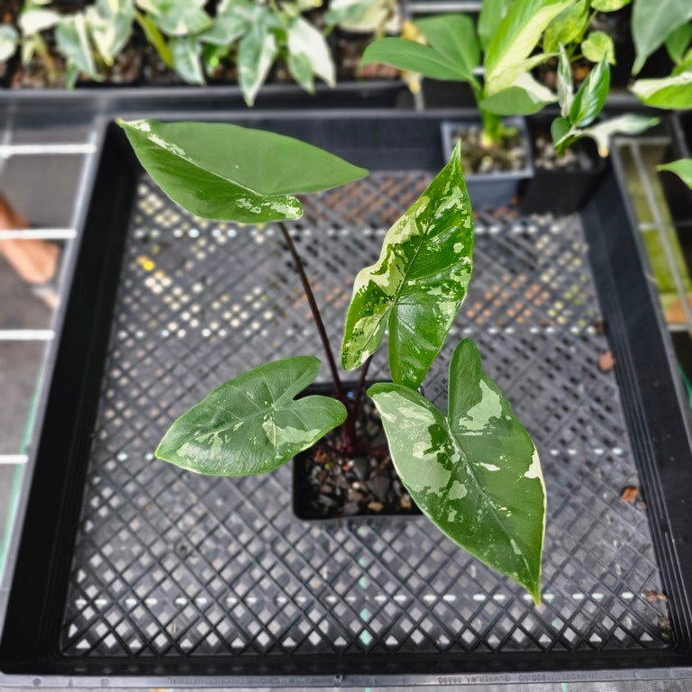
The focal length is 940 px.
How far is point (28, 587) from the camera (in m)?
0.640
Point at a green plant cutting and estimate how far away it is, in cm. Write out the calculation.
Pixel: (390, 300)
Opposite edges: (185, 123), (538, 599)
Size in pixels = √((538 - 185)² + (599 - 123)²) = 593 px
Real size ≈ 34.0 cm
Depth = focal length · real size / size in pixels = 940 · 34.0 / 593 = 53.9 cm
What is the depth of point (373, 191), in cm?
82.0
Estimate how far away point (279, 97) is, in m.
0.860
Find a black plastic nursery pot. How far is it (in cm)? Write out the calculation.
Pixel: (349, 474)
Opposite edges: (345, 382), (352, 521)
Size in pixels = √((352 - 345)² + (521 - 382)²) = 139 px
Real size ≈ 9.9 cm
Depth = focal length · real size / size in pixels = 940 · 9.9 / 139 = 66.9 cm
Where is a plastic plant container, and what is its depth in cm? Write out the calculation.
Pixel: (559, 180)
Opposite edges: (548, 212), (575, 142)
Size in pixels = √((575 - 548)² + (212 - 142)²) = 75 px
Real size ≈ 6.1 cm
Depth = focal length · real size / size in pixels = 940 · 6.1 / 75 = 76.5 cm
